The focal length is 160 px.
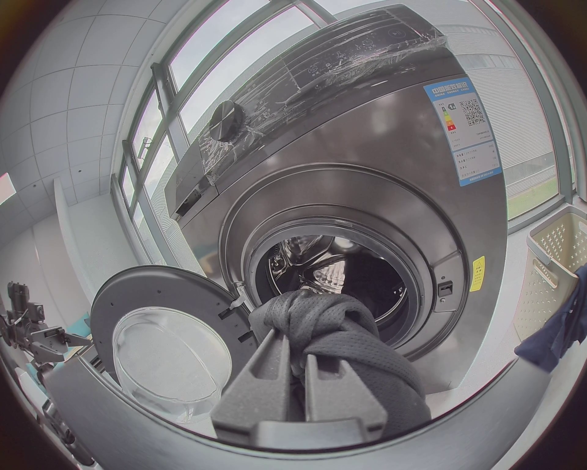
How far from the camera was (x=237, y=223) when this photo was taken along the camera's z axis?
0.267m

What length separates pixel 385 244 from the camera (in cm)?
18.0

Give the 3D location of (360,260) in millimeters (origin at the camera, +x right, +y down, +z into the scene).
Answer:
(222, 87, 508)

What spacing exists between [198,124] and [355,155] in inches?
63.33

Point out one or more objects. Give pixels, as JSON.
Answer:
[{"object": "blue garment", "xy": [560, 330]}]

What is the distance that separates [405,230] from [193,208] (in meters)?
0.370

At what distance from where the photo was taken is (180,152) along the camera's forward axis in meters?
1.145

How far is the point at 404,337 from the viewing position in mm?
215

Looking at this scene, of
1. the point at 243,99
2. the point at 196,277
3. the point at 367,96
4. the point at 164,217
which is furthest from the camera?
the point at 164,217

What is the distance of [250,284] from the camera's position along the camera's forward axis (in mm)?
317

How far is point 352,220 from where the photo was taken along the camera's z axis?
0.190m

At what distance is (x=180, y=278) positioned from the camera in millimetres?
278

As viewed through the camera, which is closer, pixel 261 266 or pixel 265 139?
pixel 265 139

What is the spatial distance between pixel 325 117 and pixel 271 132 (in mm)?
66

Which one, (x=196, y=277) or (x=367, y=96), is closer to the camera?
(x=367, y=96)

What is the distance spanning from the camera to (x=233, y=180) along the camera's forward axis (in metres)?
0.226

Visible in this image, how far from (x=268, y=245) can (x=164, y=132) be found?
2021 millimetres

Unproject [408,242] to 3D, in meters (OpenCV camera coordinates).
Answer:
(0.141, 0.010, 0.170)
